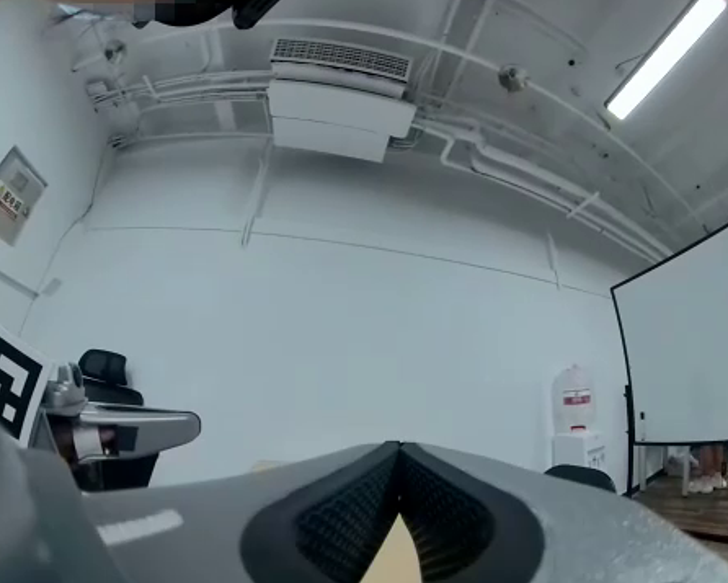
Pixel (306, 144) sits 66in from the camera.
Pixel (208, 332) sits 52in from the camera.
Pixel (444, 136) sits 58in from the camera.
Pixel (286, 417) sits 46in from the camera.
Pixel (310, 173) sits 74in from the camera.
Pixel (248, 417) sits 45in from the camera.
